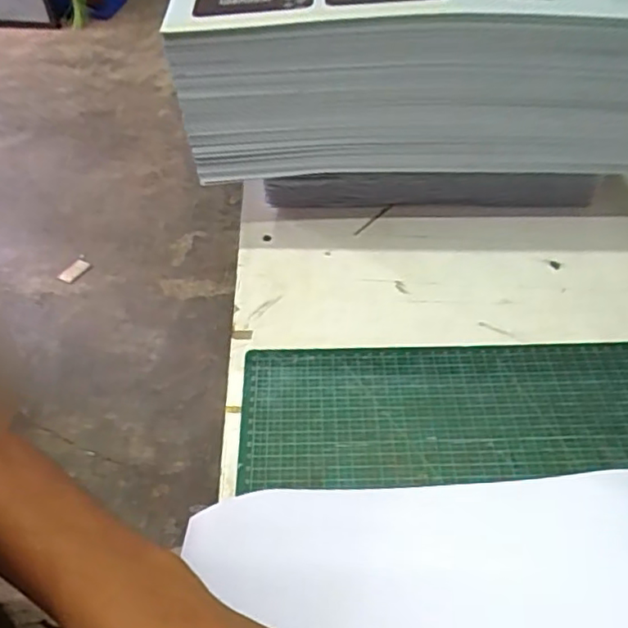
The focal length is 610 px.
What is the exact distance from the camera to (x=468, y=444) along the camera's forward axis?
43.1cm

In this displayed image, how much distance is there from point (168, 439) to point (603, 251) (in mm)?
971

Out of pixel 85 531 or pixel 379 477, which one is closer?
pixel 85 531

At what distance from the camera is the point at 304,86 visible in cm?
49.8

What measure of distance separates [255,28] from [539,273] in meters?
0.313

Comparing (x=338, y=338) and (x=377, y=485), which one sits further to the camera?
(x=338, y=338)

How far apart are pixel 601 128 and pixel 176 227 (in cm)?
143.4

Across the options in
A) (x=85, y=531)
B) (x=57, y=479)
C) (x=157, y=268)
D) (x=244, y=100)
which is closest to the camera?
(x=85, y=531)

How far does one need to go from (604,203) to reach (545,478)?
12.86 inches

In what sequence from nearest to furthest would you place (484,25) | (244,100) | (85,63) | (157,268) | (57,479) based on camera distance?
(57,479) < (484,25) < (244,100) < (157,268) < (85,63)

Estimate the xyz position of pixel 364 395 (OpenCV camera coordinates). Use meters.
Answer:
(0.039, 0.064, 0.465)

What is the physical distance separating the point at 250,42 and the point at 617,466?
1.337ft

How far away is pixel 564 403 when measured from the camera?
454 millimetres

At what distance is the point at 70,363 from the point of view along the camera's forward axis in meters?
1.452

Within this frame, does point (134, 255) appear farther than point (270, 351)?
Yes

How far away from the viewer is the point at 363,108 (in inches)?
20.16

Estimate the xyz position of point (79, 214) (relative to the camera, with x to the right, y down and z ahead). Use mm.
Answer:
(-703, -288, 1855)

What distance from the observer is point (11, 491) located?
0.924 feet

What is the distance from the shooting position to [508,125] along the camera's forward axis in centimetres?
50.6

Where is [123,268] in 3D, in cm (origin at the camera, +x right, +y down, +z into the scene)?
(-51.9, -11.6, 166.9)

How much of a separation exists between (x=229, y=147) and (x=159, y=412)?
3.000ft

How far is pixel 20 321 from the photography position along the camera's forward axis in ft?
5.325

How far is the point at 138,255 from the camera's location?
1703 millimetres
